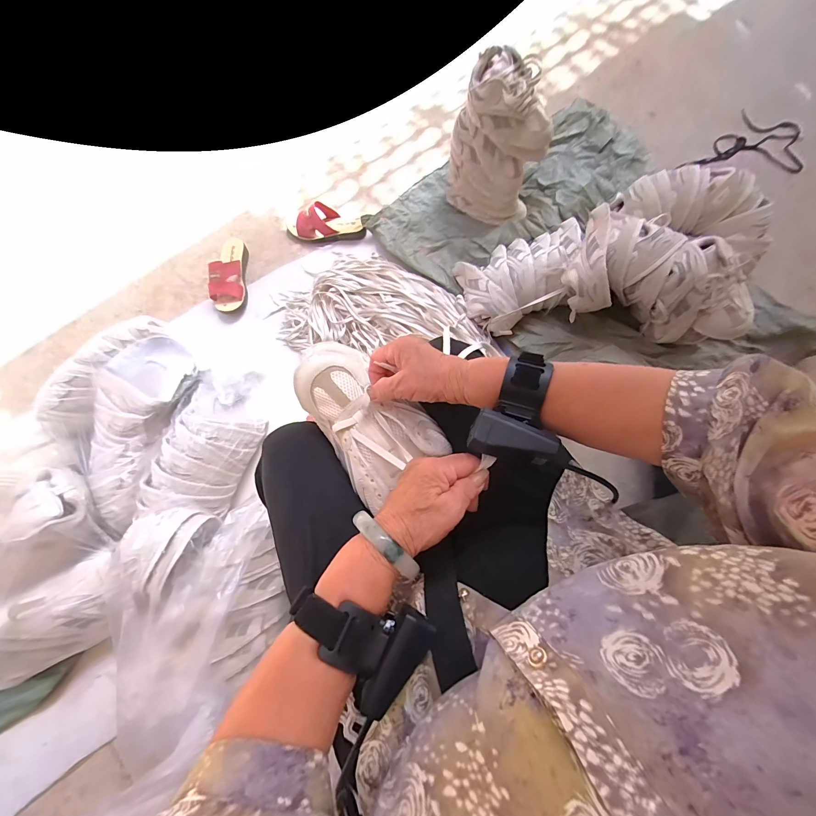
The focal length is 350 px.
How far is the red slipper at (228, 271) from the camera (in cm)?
96.3
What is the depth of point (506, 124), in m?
0.816
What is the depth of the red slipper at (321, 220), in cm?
99.5
